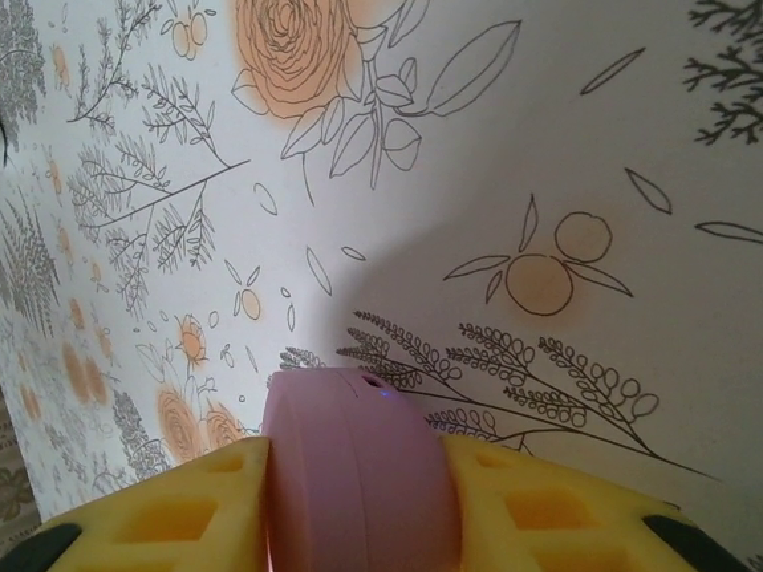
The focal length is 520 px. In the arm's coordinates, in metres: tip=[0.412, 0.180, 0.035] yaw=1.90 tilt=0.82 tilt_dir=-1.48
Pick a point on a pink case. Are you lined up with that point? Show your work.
Pink case: at (356, 471)
Where the gripper would land if lowered straight down: (436, 414)
Offset right in the image ≈ 0.011 m, ignoring height (the point only appears left of the landing spot because of the viewpoint)
Offset up in the image ≈ 0.010 m, ignoring height (the point only appears below the landing spot because of the viewpoint)
Image right, in the arm's axes = (cos(yaw), sin(yaw)) = (cos(1.90), sin(1.90)) = (-0.323, 0.946)
Image up, in the arm's axes = (-sin(yaw), cos(yaw)) = (-0.946, -0.323)
Move = offset right × image right + offset up × image up = 0.011 × (-0.323, 0.946) + 0.010 × (-0.946, -0.323) = (-0.013, 0.007) m
Goal = tip + move = (0.412, 0.180) + (-0.013, 0.007) = (0.399, 0.187) m
Length of the move = √((-0.013)² + 0.007²) = 0.015 m
Lined up (within 0.02 m)? 0.015 < 0.02, so yes
